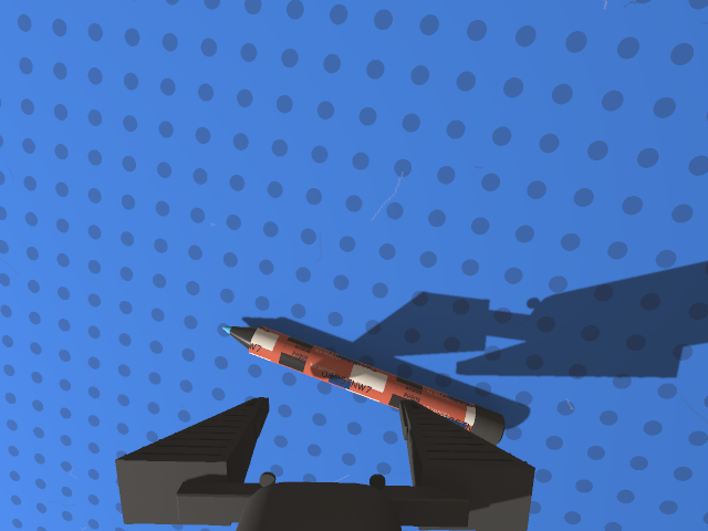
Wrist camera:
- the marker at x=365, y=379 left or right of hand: Right.
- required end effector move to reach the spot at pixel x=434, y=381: 2 inches right / 0 inches up / 1 inch forward.
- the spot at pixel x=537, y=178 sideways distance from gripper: 4 inches right.
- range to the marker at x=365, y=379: 8 inches.
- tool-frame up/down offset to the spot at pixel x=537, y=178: 4 inches up.
